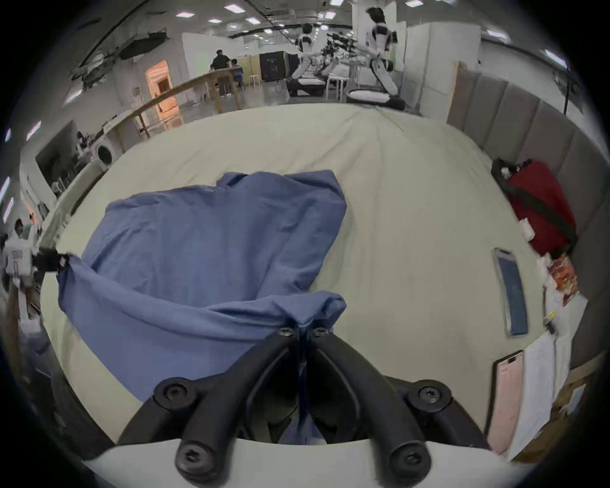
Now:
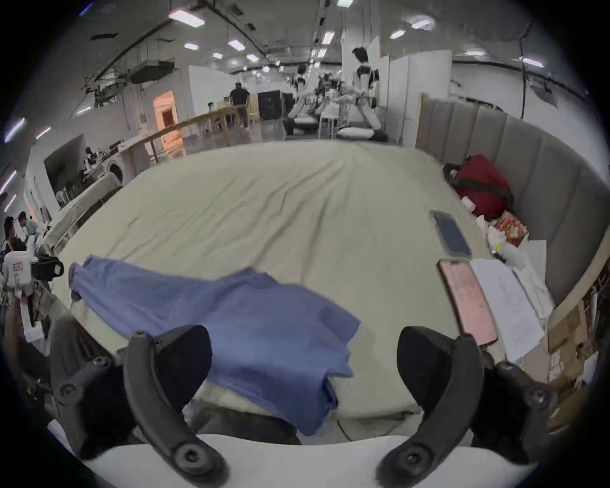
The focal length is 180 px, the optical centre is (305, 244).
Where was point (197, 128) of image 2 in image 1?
[193, 94]
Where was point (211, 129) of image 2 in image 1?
[208, 94]
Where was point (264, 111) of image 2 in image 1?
[267, 73]
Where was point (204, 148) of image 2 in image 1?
[202, 115]
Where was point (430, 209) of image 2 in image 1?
[493, 246]
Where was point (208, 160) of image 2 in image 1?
[184, 135]
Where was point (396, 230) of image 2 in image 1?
[457, 301]
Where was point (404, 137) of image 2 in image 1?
[422, 106]
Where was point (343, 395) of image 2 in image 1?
out of view
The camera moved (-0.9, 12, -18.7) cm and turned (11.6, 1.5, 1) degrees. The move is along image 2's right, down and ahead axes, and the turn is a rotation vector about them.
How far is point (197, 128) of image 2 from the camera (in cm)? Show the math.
In image 1: (193, 94)
Lens distortion: too large to triangulate
Depth ≈ 492.9 cm
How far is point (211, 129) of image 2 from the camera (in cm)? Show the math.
In image 1: (208, 94)
Lens distortion: too large to triangulate
Depth ≈ 518.1 cm
